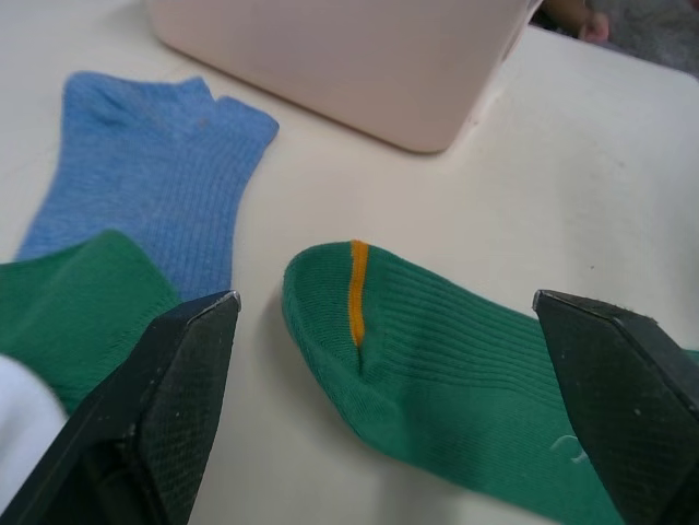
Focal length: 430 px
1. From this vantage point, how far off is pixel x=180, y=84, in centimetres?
22 cm
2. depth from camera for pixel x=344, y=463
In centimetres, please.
12 cm
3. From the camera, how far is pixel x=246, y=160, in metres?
0.21 m
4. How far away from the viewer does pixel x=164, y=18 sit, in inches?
10 in
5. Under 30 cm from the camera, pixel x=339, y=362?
yes
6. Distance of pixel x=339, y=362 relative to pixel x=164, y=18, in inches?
9 in
